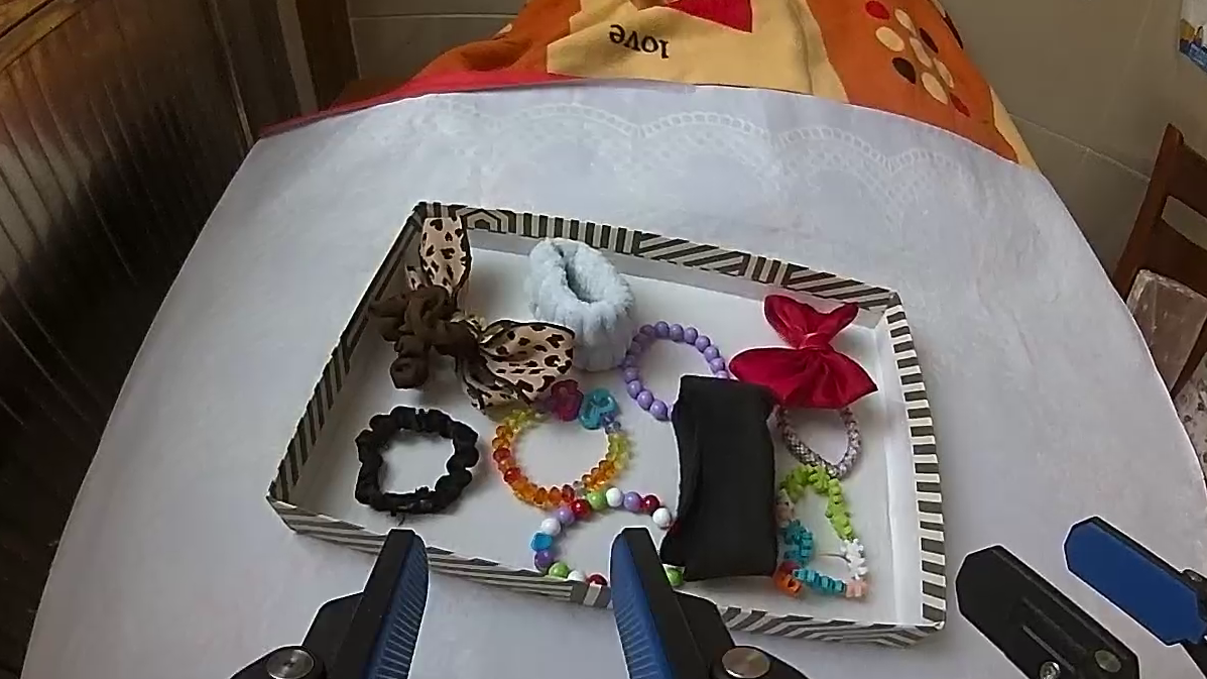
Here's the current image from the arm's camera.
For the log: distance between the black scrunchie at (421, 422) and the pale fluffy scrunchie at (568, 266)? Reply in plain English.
approx 5.0 in
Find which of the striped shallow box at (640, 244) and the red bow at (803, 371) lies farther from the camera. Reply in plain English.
The striped shallow box, I'd say.
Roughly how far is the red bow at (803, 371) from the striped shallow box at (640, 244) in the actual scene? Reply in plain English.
About 5.2 in apart.
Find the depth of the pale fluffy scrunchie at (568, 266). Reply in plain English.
Around 14.3 in.
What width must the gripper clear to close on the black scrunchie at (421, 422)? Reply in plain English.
Best guess: 2.4 in.
